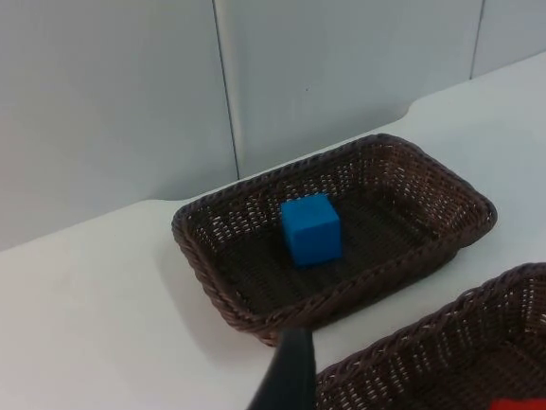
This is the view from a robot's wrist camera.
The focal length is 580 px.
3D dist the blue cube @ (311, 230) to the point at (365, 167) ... 151 mm
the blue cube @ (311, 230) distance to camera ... 571 mm
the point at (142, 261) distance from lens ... 649 mm
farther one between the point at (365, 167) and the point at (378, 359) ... The point at (365, 167)
